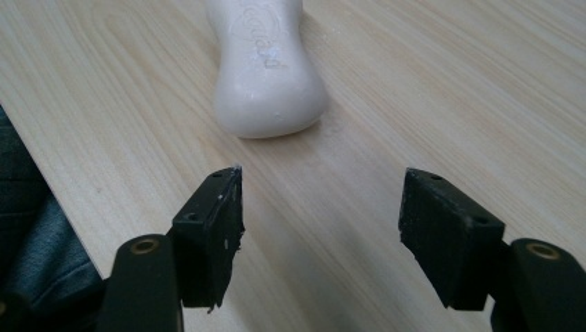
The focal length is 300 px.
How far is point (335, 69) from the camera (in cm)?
16.6
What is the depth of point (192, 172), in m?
0.14
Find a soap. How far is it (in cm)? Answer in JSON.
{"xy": [267, 65], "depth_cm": 12.9}
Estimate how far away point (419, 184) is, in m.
0.09
